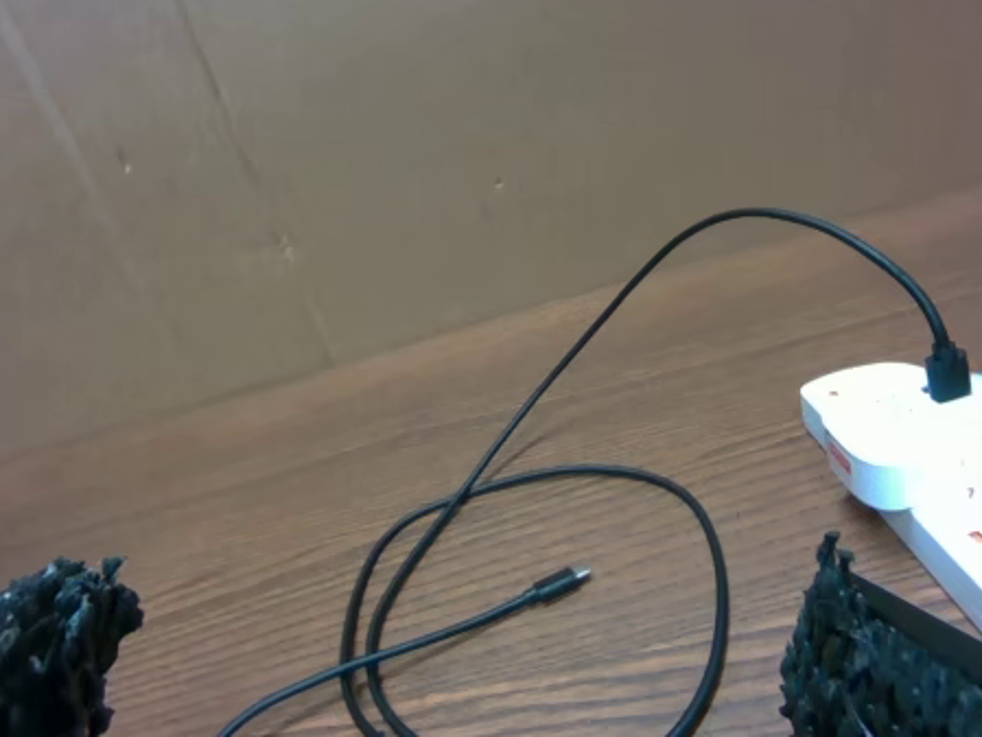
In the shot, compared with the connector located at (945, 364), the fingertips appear lower.
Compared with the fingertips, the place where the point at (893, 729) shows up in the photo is lower.
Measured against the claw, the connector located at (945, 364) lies right.
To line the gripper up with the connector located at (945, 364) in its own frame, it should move 189 millimetres right and 52 millimetres down.
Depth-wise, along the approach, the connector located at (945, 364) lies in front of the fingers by 177 millimetres.
